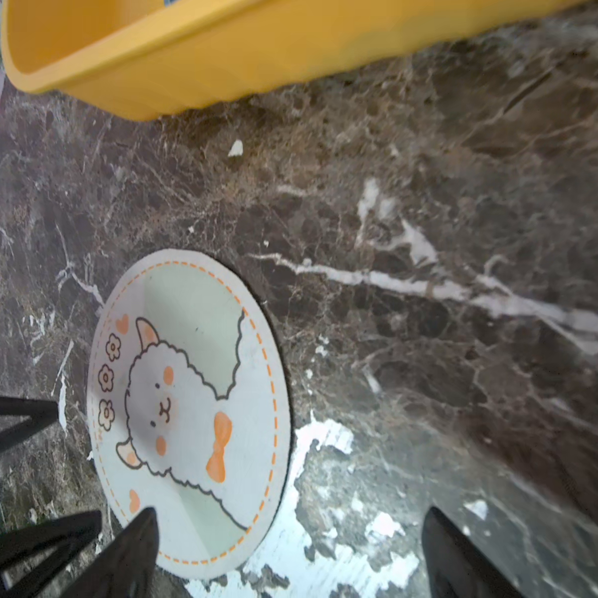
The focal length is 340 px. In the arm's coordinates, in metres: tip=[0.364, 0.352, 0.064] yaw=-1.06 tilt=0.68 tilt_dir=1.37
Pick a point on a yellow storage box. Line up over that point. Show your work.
Yellow storage box: at (225, 52)
Where the gripper would land: (359, 420)
Error right in the picture ≈ -0.040 m
Error up in the picture ≈ 0.136 m
Picture right, in the arm's axes = (cos(yaw), sin(yaw)) = (cos(-1.06), sin(-1.06)) = (0.489, -0.872)
Picture up, in the arm's axes = (-sin(yaw), cos(yaw)) = (0.872, 0.489)
Move = error right · picture right + error up · picture up = -0.040 · (0.489, -0.872) + 0.136 · (0.872, 0.489) = (0.099, 0.101) m
New position = tip + move = (0.364, 0.352) + (0.099, 0.101) = (0.463, 0.453) m
Length of the move = √(0.099² + 0.101²) = 0.141 m
Lined up before moving (within 0.02 m)? 0.141 ≥ 0.02, so no
